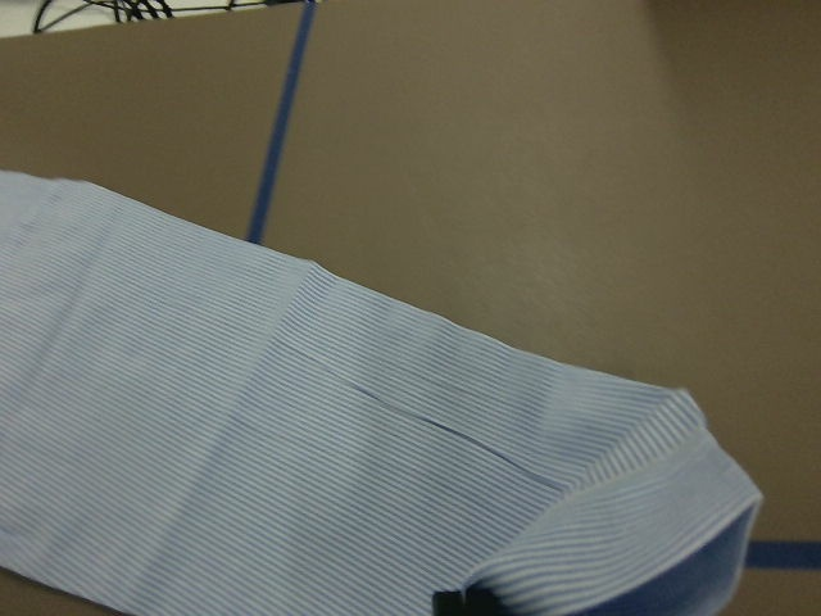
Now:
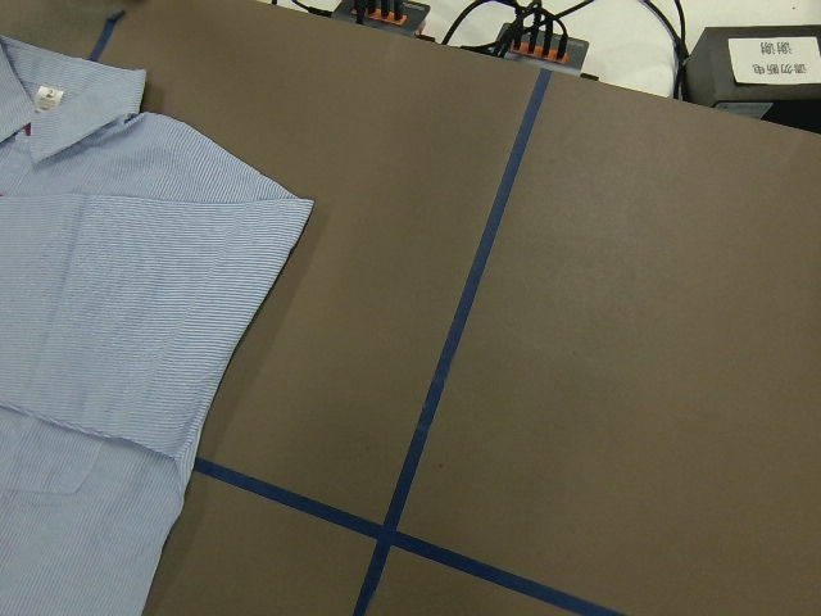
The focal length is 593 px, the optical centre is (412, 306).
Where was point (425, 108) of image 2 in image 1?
[192, 66]
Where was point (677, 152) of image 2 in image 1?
[471, 22]
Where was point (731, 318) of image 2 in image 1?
[585, 138]
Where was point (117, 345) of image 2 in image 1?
out of view
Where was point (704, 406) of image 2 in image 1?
[588, 231]
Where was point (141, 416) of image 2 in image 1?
out of view
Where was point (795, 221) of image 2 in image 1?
[620, 38]
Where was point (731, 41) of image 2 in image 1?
out of view
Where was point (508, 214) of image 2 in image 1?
[298, 123]
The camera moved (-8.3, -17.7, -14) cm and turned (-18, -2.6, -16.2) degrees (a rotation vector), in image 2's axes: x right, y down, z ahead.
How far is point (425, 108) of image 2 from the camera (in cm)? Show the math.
Match in image 1: (192, 66)
Lens distortion: small
Corrected for the turn = (192, 66) rotated by (18, 2.6, 16.2) degrees = (297, -249)
Disparity in y = -249 - 108 = -357 px
Pixels from centre = -249 - 306 = -555 px
Depth = (focal length × move down - pixels from centre × move ahead) / disparity = (593 × (-17.7) - (-555) × (-14)) / (-357) = (-10496.1 - 7770) / (-357) = -18266.1 / (-357) = 51.2 cm
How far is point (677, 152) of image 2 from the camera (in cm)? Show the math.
Match in image 1: (471, 22)
Lens distortion: small
Corrected for the turn = (471, 22) rotated by (18, 2.6, 16.2) degrees = (642, -217)
Disparity in y = -217 - 152 = -369 px
Pixels from centre = -217 - 306 = -523 px
Depth = (focal length × move down - pixels from centre × move ahead) / disparity = (593 × (-17.7) - (-523) × (-14)) / (-369) = (-10496.1 - 7322) / (-369) = -17818.1 / (-369) = 48.3 cm
